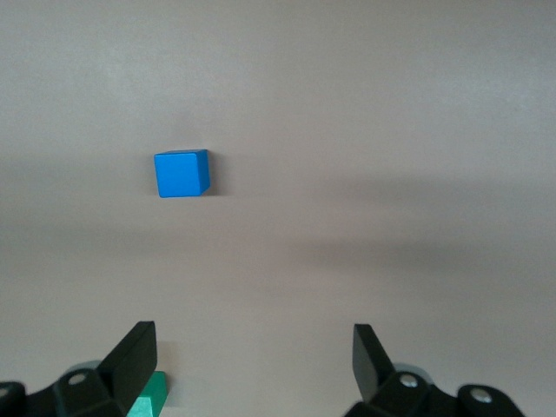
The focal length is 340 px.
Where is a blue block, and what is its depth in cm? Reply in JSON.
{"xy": [182, 169], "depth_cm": 37.1}
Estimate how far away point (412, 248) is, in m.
0.442
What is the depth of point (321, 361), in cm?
49.2
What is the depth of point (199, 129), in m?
0.407
